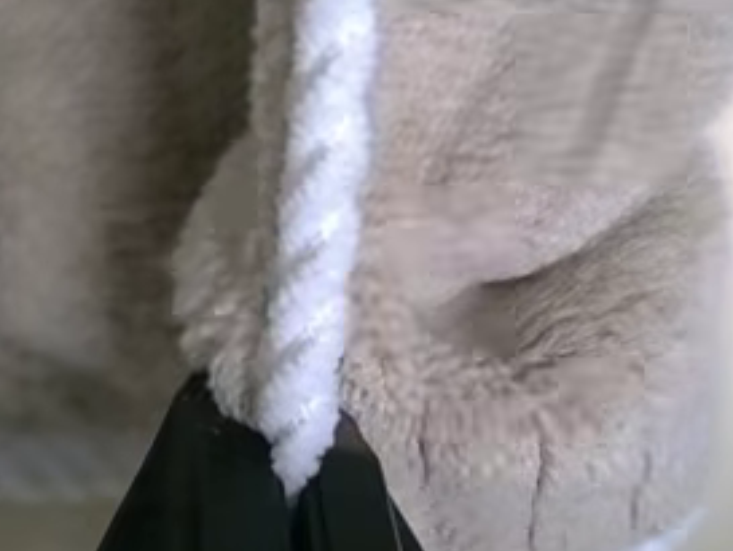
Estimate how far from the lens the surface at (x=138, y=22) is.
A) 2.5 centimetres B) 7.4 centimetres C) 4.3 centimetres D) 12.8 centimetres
D)
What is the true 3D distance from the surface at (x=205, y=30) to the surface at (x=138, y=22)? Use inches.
0.3 inches
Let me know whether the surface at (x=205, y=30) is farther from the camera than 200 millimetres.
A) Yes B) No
B)
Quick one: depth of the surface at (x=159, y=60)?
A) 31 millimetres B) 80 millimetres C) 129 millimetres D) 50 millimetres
C)
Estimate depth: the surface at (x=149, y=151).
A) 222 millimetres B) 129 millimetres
B)
